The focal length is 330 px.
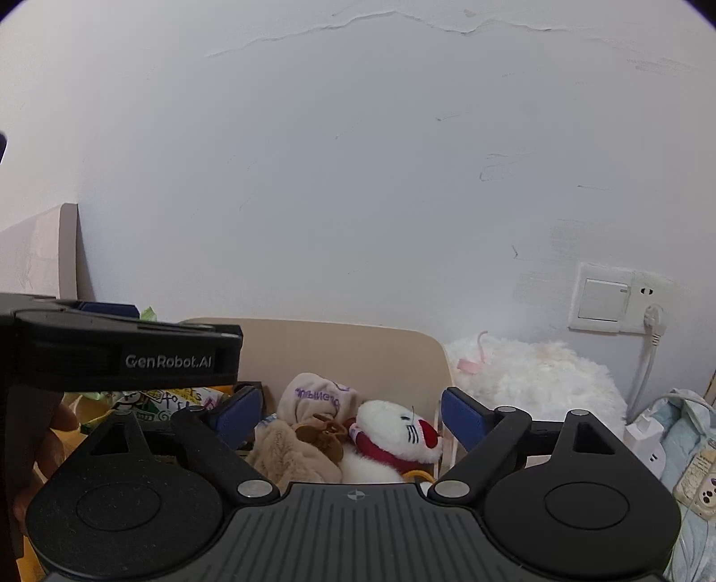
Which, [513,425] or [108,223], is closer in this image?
[513,425]

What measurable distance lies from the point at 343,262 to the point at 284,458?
0.256 metres

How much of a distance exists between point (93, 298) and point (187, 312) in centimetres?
25.2

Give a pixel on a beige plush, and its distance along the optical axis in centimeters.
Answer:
(295,452), 17.4 centimeters

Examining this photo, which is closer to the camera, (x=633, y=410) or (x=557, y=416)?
(x=557, y=416)

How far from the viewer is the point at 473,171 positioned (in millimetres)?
319

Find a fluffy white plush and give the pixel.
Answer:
(537,376)

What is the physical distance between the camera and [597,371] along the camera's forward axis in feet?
0.651

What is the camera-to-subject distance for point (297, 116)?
32.4 cm

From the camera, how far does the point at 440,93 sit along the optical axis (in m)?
0.290

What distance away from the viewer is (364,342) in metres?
0.318

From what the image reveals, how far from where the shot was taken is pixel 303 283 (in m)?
0.403

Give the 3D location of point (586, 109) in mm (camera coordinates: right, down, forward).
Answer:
(259, -230, 258)

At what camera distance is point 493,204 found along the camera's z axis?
0.328 m

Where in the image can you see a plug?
(655, 319)

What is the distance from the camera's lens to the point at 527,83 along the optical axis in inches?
10.37

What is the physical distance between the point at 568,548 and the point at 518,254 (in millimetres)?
358

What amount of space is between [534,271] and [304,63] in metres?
0.357

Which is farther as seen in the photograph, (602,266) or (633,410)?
(633,410)

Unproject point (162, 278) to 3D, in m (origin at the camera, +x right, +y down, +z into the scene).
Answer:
(-0.296, -0.052, 0.439)
